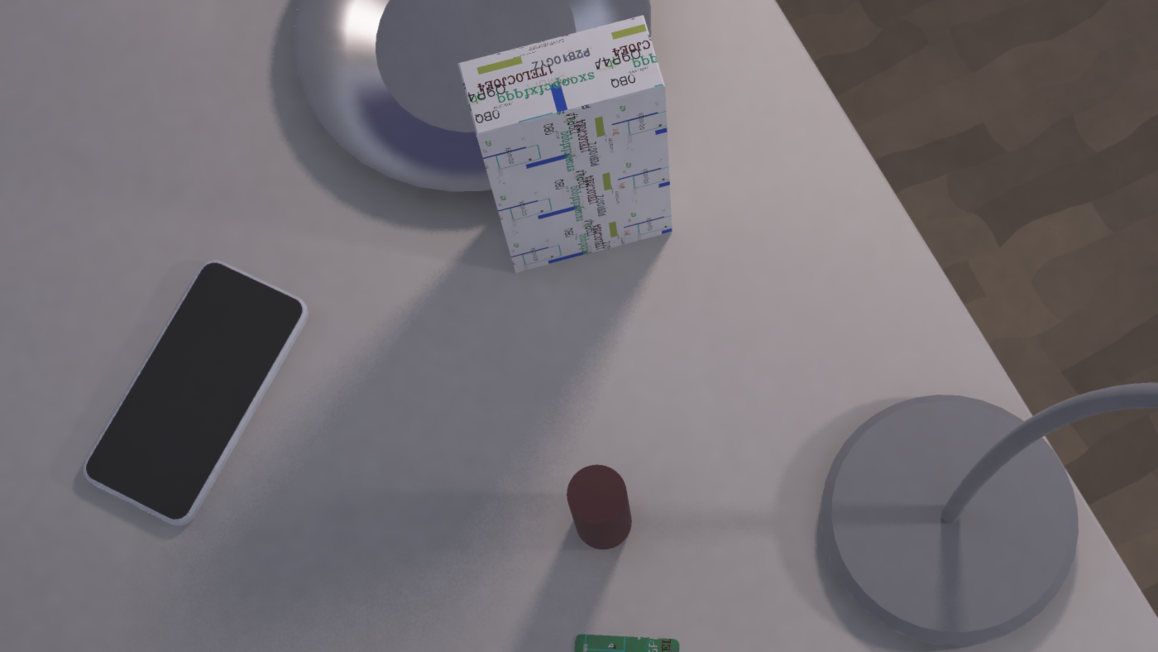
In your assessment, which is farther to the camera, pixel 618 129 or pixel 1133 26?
pixel 1133 26

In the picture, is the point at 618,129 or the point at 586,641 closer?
the point at 618,129

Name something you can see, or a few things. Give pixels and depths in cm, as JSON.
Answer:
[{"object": "box", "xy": [574, 141], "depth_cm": 86.3}]

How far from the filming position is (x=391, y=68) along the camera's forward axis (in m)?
1.043

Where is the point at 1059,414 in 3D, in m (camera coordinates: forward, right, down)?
(0.720, 0.192, 0.036)

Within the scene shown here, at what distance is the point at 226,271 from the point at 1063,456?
3.220ft

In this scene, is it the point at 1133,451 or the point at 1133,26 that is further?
the point at 1133,26

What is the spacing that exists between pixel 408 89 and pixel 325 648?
12.66 inches

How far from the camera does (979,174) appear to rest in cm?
181.4

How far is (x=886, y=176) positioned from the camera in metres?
1.820

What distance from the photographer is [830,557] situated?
3.031 ft

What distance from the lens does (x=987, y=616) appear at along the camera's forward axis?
904 millimetres

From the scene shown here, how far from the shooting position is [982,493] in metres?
0.925

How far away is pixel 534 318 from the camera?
991 mm

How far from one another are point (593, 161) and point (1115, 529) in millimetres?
980

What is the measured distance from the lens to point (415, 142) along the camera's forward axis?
3.345 feet

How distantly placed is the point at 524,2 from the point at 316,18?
0.121 meters

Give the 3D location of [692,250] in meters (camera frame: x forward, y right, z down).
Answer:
(0.998, 0.063, -0.042)
